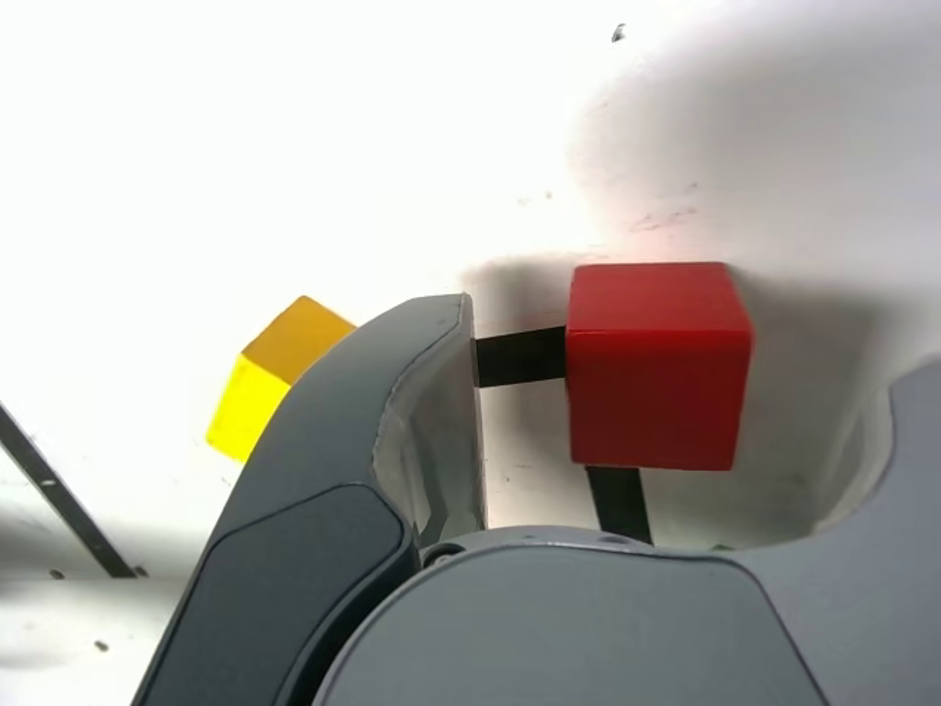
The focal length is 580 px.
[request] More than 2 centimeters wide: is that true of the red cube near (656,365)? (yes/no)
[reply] Yes
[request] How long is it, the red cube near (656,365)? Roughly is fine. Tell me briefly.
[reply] Approximately 5 centimeters.
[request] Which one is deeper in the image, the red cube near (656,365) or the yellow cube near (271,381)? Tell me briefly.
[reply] The farther one is the yellow cube.
